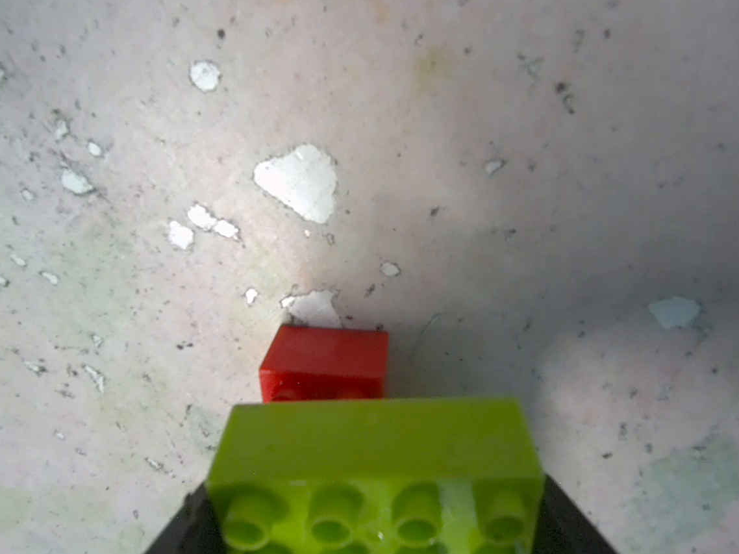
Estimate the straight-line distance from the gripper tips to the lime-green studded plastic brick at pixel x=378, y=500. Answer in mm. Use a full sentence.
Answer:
Measured at the fingertips, my distance to the lime-green studded plastic brick at pixel x=378, y=500 is 15 millimetres.
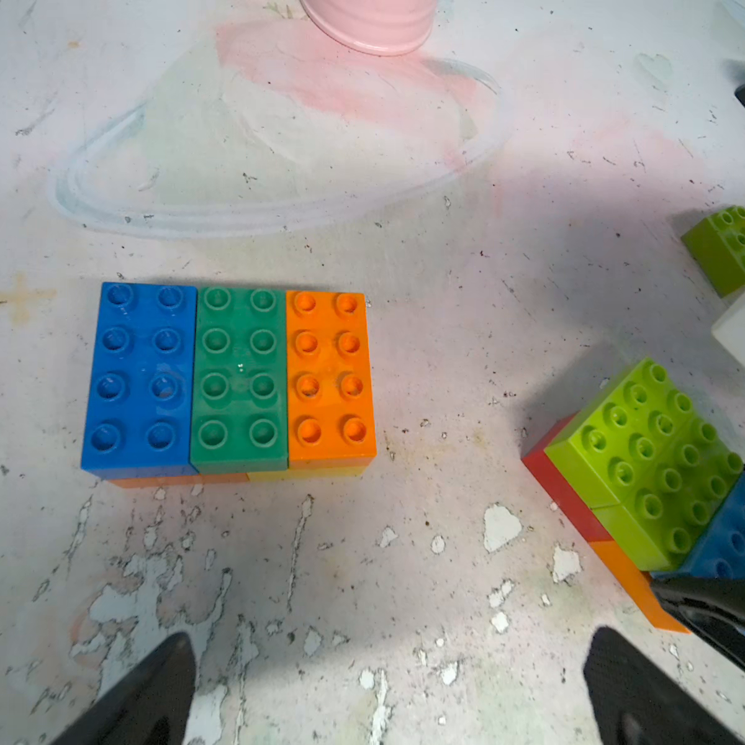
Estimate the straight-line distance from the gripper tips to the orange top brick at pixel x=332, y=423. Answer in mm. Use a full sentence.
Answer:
Measured at the fingertips, my distance to the orange top brick at pixel x=332, y=423 is 75 millimetres.
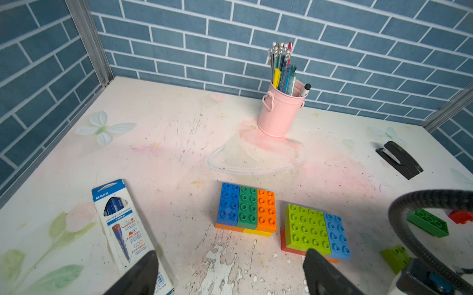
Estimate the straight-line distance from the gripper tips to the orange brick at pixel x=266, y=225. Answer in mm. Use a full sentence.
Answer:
Measured at the fingertips, my distance to the orange brick at pixel x=266, y=225 is 186 millimetres.
